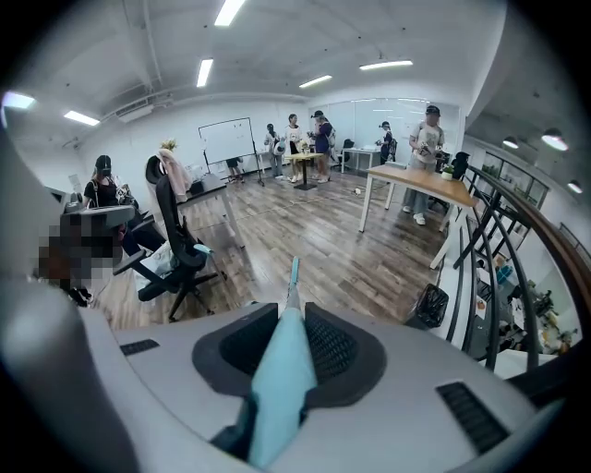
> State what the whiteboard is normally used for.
It is used for writing or drawing with erasable markers.
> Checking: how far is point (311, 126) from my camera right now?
5.09 meters
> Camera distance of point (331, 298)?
1.04 meters
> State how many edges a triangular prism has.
Nine edges
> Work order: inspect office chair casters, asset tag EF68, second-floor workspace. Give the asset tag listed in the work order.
EF68
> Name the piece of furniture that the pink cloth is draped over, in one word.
Chair
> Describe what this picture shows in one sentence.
A wide-angle view from a gripper with a teal rod between its jaws shows a bright room with several people, tables, an office chair and a railing.
